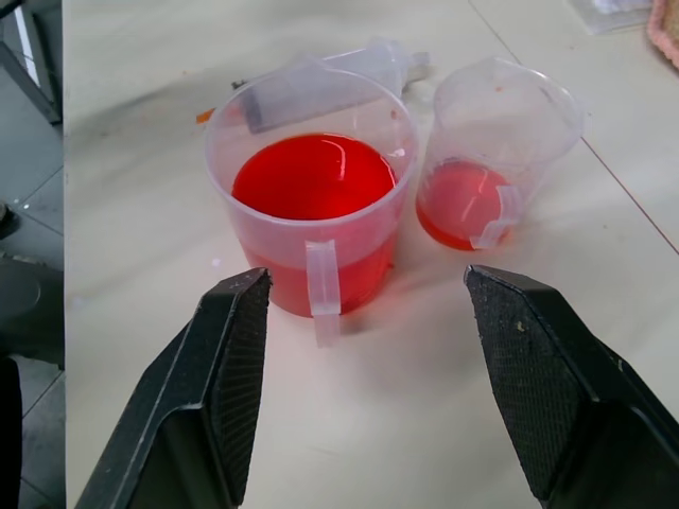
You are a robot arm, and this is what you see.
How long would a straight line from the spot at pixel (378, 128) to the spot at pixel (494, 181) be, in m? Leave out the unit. 0.068
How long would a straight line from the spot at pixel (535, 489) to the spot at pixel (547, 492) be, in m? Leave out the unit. 0.004
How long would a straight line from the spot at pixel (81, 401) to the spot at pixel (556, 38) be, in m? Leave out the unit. 0.472
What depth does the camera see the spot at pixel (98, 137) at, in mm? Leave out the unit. 318
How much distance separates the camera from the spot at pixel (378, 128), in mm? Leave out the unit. 218
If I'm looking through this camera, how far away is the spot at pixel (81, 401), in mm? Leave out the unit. 224
